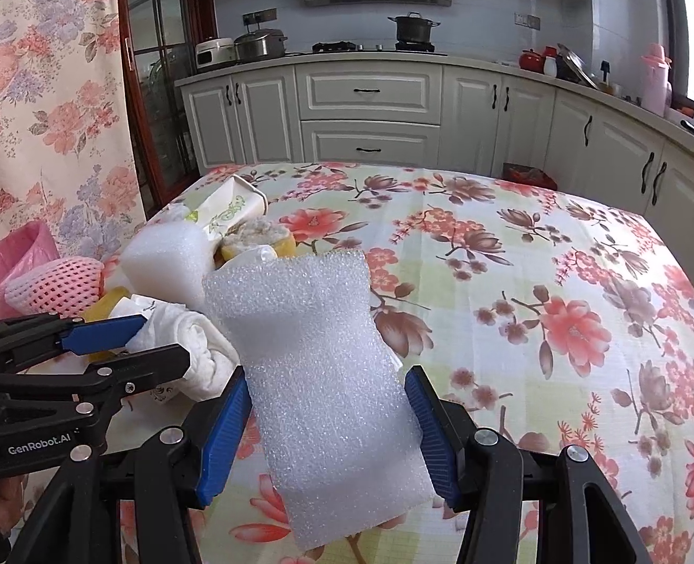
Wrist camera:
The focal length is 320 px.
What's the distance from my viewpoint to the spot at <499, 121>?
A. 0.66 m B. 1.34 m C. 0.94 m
B
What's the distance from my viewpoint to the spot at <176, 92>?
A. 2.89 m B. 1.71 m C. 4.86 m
B
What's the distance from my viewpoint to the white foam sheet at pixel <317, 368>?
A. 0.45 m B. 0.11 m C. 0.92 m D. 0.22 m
B
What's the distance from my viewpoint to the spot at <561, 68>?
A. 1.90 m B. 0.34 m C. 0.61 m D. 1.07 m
D
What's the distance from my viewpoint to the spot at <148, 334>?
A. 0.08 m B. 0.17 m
B
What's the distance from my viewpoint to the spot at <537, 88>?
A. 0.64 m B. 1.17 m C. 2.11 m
B
